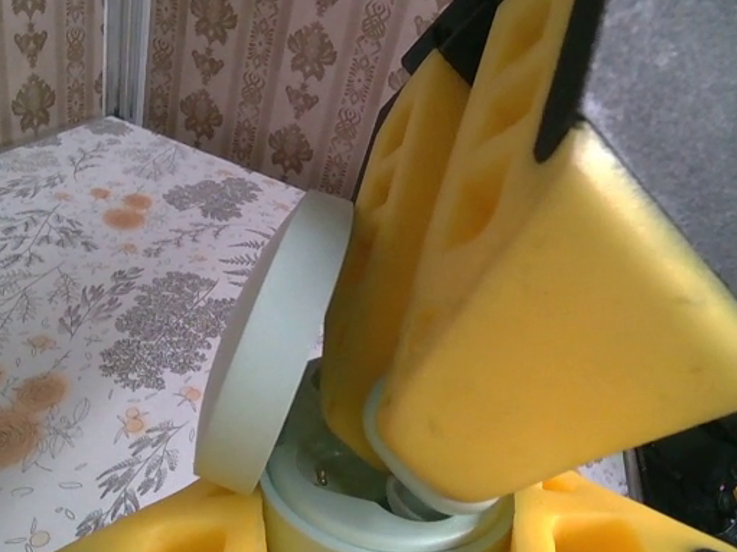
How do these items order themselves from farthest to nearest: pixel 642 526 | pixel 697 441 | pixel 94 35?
pixel 94 35
pixel 697 441
pixel 642 526

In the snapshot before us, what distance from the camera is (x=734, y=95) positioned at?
52 millimetres

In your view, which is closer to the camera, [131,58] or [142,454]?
[142,454]

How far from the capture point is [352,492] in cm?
7.5

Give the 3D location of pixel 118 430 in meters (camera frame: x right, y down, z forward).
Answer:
(-0.167, 0.103, 0.374)

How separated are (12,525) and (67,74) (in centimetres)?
60.3

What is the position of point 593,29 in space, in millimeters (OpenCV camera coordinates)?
(20, -21, 49)

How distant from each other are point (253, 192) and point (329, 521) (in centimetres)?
66.5

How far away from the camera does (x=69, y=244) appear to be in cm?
52.3

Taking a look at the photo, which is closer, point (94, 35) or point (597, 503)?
point (597, 503)

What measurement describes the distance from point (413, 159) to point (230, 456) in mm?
50

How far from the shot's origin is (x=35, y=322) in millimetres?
433

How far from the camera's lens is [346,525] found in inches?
2.73

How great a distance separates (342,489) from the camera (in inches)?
2.98

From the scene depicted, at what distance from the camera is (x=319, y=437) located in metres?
0.079

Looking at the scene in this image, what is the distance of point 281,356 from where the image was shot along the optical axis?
62 mm

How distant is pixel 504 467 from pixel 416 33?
702 millimetres

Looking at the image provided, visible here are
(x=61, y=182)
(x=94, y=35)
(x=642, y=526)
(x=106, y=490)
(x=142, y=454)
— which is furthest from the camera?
(x=94, y=35)

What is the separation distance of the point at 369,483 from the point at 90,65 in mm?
833

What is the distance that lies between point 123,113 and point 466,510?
879 mm

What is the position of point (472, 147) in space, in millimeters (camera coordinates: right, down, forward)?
(12, -15, 65)

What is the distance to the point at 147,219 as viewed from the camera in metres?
0.591

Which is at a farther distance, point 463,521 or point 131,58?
point 131,58
